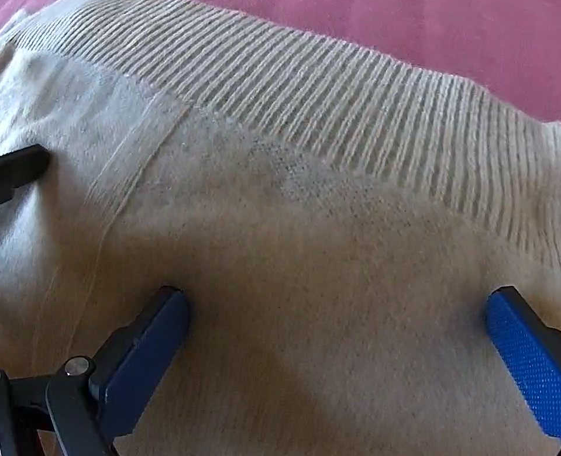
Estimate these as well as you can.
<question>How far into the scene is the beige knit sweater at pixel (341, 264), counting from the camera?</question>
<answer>approximately 11.6 centimetres</answer>
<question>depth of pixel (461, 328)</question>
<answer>approximately 10.7 centimetres</answer>
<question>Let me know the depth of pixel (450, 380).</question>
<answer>approximately 10.2 centimetres</answer>
